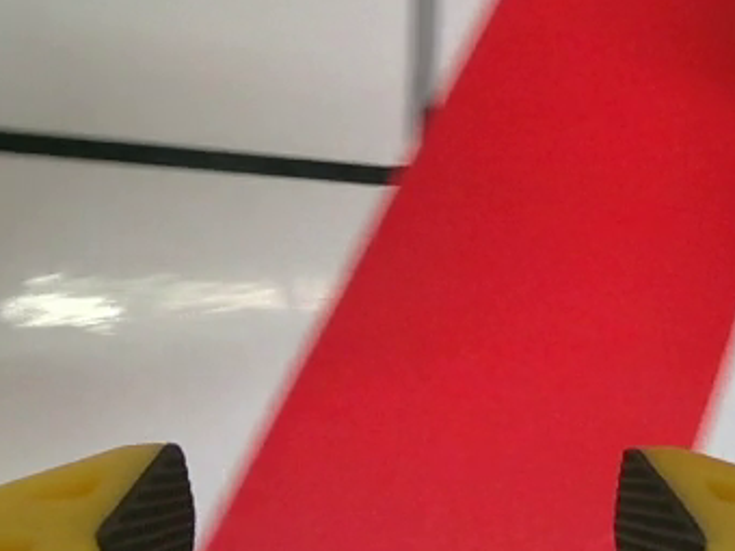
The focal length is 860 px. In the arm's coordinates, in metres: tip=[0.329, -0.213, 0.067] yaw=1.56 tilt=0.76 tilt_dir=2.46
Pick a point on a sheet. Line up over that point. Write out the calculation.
Sheet: at (569, 258)
Going straight down, the gripper lands at: (226, 407)
Gap right in the picture ≈ 0.075 m
Gap up in the picture ≈ 0.026 m
Picture right, in the arm's axes = (cos(yaw), sin(yaw)) = (cos(1.56), sin(1.56)) = (0.011, 1.000)
Picture up, in the arm's axes = (-sin(yaw), cos(yaw)) = (-1.000, 0.011)
Move = gap right * picture right + gap up * picture up = 0.075 * (0.011, 1.000) + 0.026 * (-1.000, 0.011) = (-0.025, 0.075) m
New position = tip + move = (0.329, -0.213) + (-0.025, 0.075) = (0.304, -0.138) m
Distance to move = sqrt((-0.025)^2 + 0.075^2) = 0.079 m
Already lined up (within 0.02 m)? 0.079 >= 0.02, so no
